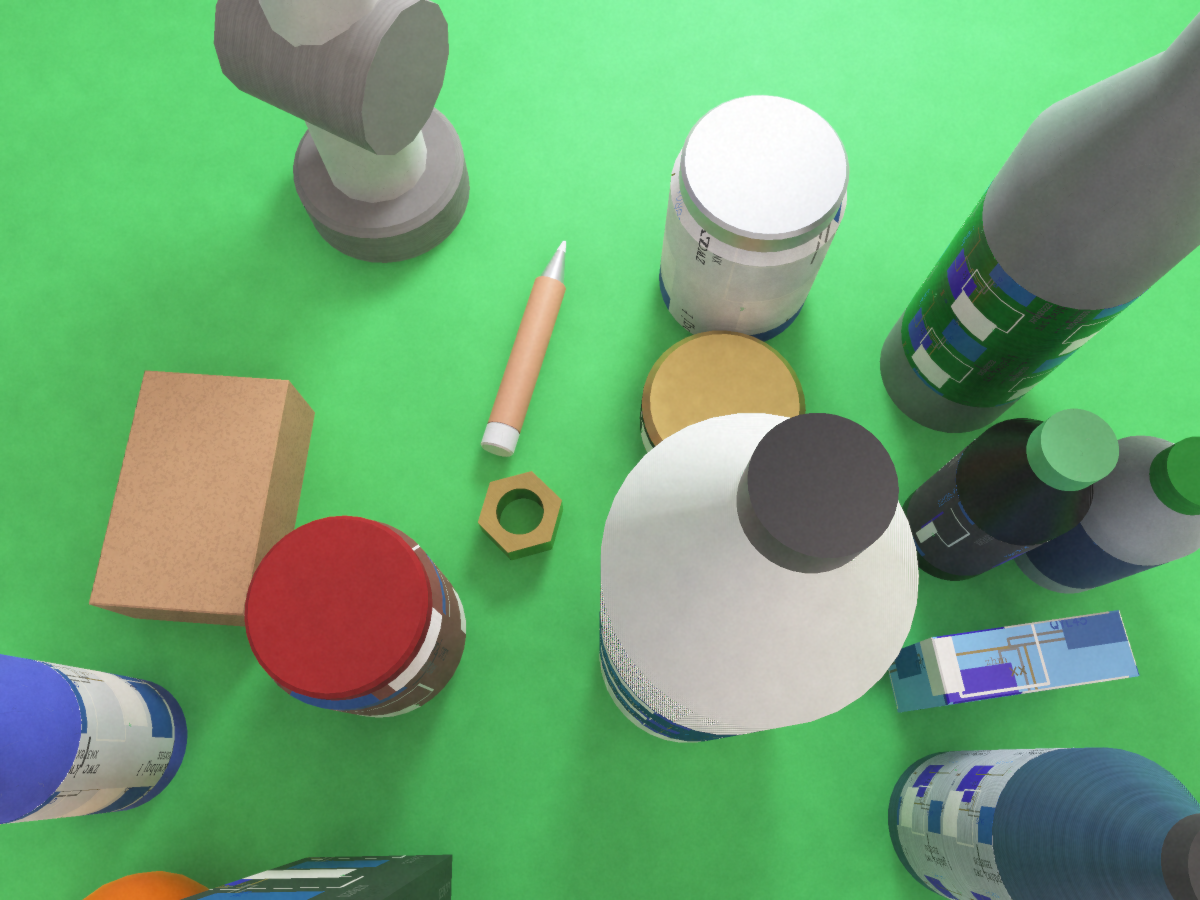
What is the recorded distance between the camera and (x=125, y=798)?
1.416ft

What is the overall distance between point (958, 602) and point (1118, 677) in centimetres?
9.3

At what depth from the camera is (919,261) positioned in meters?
0.554

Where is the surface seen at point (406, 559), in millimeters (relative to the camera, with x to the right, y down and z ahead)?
(-80, 46, 395)

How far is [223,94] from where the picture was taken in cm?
58.9

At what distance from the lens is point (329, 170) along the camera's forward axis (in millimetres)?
512

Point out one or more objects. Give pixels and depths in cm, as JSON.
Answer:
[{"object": "bottle", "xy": [1127, 519], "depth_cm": 40.7}]

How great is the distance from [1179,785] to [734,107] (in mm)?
329

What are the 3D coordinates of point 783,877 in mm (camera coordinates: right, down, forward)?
(87, 203, 451)

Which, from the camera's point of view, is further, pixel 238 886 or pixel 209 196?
pixel 209 196

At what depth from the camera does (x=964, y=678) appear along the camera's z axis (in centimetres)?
40.9

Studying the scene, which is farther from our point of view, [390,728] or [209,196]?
[209,196]

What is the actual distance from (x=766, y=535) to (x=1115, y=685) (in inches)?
15.09

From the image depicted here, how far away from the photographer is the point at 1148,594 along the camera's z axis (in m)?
0.494

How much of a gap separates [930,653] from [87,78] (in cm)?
59.2

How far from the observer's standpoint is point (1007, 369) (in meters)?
0.438

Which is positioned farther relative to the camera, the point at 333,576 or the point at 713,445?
the point at 333,576

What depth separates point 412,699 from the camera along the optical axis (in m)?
0.438
